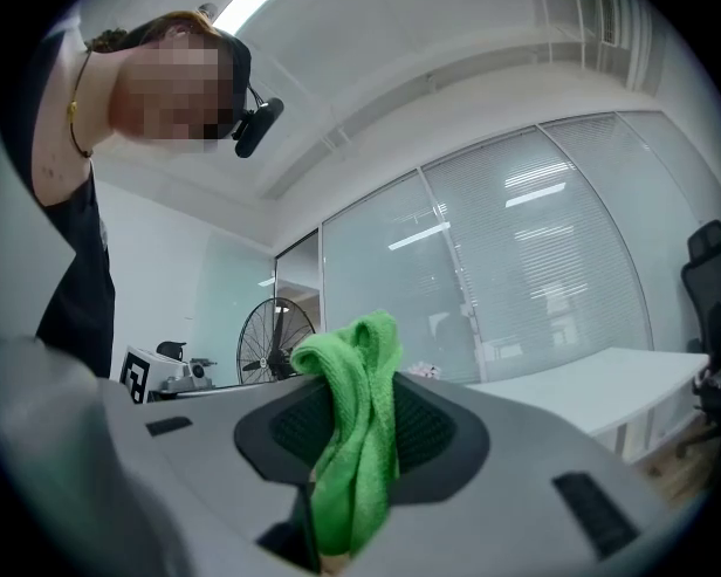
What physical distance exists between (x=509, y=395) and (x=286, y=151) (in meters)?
2.811

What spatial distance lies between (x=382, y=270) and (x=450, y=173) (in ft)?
2.795

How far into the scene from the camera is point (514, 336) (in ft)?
2.210

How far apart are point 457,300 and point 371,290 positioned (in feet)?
1.846

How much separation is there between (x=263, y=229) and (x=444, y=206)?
2172 millimetres

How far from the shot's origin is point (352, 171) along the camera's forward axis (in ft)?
5.144

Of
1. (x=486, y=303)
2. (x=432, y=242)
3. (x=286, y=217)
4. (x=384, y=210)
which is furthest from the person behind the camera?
(x=286, y=217)

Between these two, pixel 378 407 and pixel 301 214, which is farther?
pixel 301 214

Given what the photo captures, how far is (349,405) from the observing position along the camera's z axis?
0.284ft

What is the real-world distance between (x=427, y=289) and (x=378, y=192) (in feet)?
2.985

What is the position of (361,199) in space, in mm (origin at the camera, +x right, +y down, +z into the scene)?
(0, -774, 1430)

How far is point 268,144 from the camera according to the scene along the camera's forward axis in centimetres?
163.6

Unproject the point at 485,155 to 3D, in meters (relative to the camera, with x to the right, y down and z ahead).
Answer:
(0.847, -0.924, 0.864)

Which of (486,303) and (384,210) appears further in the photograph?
(384,210)

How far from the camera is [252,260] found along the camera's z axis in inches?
73.81

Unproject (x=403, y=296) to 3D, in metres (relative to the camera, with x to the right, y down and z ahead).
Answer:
(0.268, 0.052, 1.081)

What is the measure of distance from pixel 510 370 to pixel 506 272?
0.503 meters

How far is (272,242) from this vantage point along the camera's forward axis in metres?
2.202

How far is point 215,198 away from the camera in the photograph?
1.633 m

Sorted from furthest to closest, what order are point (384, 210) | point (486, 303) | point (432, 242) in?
point (384, 210)
point (432, 242)
point (486, 303)

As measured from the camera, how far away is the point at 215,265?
4.949 ft

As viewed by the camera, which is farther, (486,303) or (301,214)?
(301,214)

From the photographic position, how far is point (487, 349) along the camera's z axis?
74.4 centimetres
